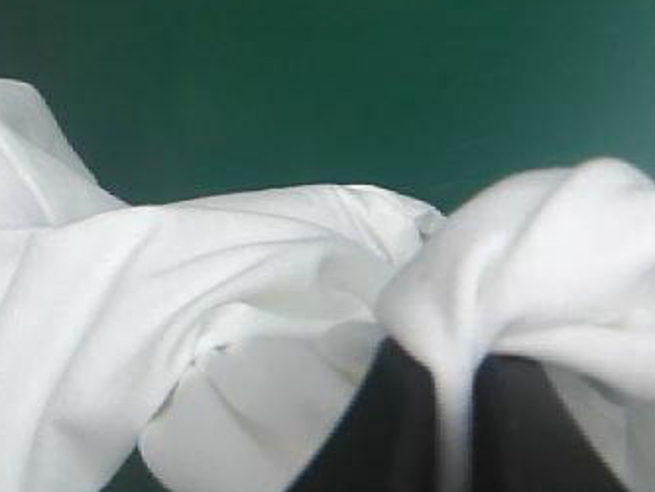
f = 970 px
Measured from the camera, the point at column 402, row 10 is 38 centimeters away.
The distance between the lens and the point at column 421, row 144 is 37 centimeters.
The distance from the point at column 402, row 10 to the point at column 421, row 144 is 6 centimeters.
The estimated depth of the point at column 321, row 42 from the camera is 39 centimeters.
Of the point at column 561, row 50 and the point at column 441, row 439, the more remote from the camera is the point at column 561, row 50.
